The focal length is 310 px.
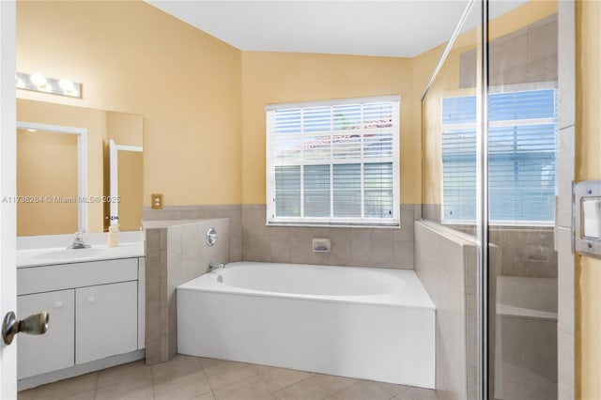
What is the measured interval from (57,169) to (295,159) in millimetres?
1871

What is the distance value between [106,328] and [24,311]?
449 millimetres

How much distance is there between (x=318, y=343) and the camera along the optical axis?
2035 mm

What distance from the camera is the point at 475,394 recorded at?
1.33 meters

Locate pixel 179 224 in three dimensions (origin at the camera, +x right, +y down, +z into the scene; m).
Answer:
(-0.91, 0.19, 2.38)

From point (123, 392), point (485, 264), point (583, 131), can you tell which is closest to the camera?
point (583, 131)

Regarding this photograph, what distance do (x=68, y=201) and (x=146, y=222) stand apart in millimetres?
550

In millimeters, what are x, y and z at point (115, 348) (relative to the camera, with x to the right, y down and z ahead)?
(-1222, 981, 2074)

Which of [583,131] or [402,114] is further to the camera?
[402,114]

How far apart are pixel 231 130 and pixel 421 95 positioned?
1.78m

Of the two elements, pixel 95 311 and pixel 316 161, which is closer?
pixel 95 311

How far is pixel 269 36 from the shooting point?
2.79 metres

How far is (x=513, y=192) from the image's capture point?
3.33 ft

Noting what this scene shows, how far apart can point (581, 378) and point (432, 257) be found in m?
1.45

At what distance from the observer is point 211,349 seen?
224cm

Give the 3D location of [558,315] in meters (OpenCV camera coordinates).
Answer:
(0.57, 0.26, 0.70)

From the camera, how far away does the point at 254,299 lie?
2.16 m

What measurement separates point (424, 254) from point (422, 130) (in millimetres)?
1098

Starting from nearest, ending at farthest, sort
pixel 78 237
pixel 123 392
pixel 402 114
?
pixel 123 392 < pixel 78 237 < pixel 402 114

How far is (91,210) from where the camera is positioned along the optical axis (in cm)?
234

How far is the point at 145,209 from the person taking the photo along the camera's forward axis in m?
2.62

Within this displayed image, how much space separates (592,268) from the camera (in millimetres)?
598

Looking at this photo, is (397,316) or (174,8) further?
(174,8)
